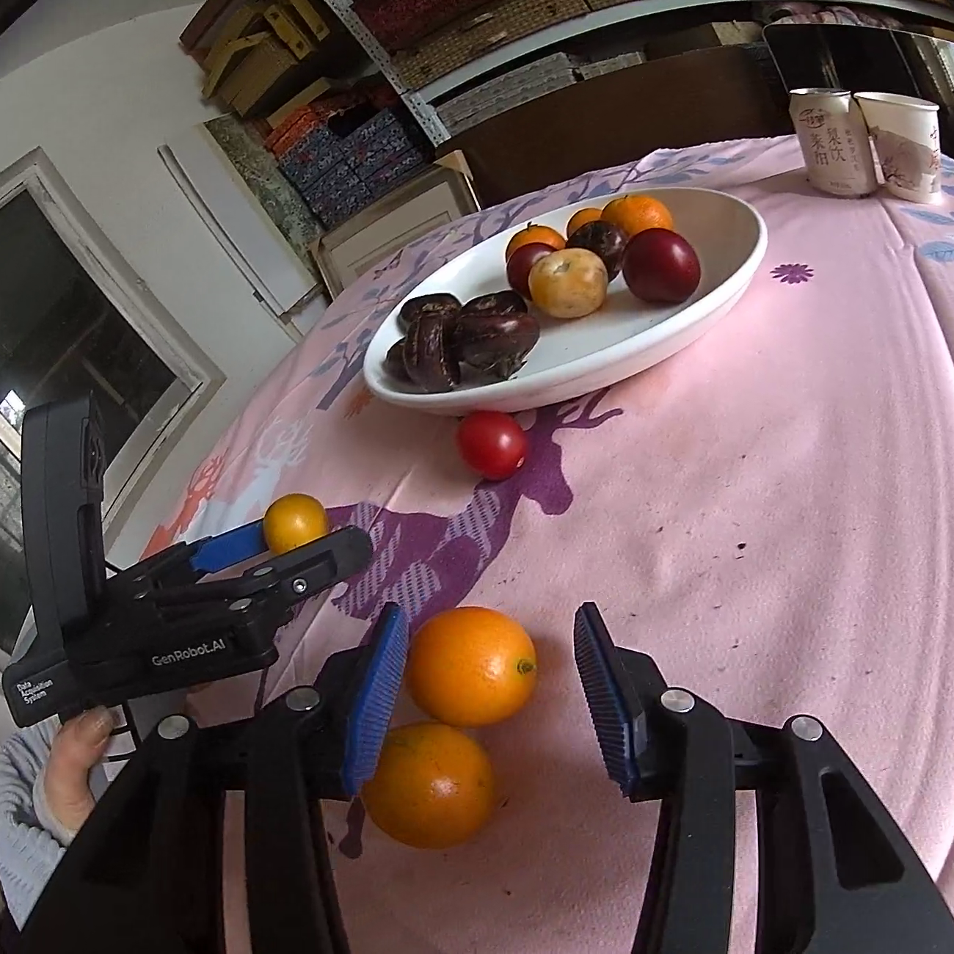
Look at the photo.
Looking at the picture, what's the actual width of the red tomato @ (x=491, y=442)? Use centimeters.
3cm
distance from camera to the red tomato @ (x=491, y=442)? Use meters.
0.18m
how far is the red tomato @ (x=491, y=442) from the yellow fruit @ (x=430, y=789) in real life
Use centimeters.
13cm
